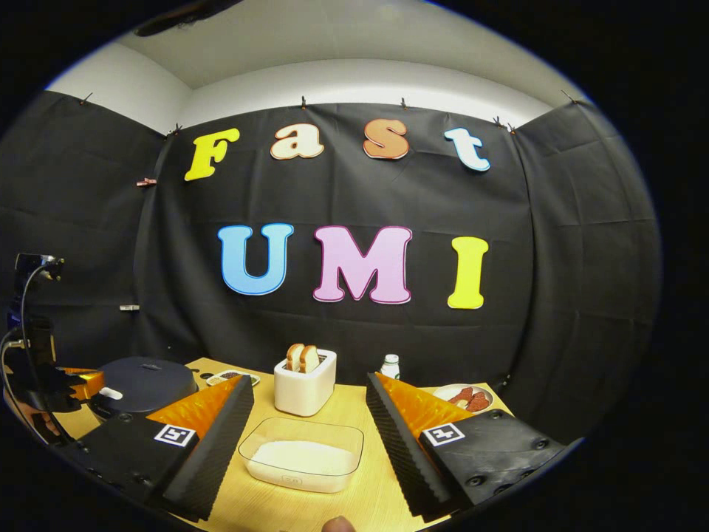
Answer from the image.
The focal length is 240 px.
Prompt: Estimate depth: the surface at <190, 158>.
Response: Roughly 870 mm

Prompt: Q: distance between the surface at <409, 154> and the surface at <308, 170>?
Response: Roughly 449 mm

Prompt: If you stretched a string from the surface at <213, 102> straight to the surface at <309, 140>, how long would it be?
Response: Roughly 819 mm

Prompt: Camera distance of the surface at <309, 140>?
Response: Roughly 915 mm

